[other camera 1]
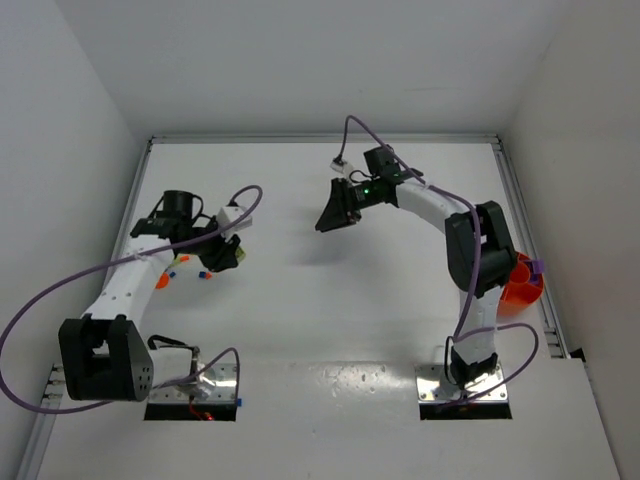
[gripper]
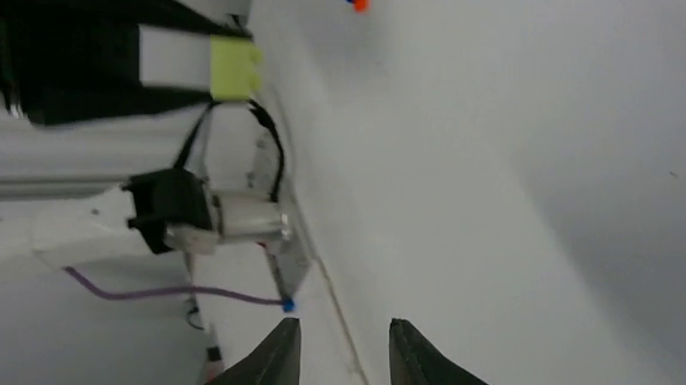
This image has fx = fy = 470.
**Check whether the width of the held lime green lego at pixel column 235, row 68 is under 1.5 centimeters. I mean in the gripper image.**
nope

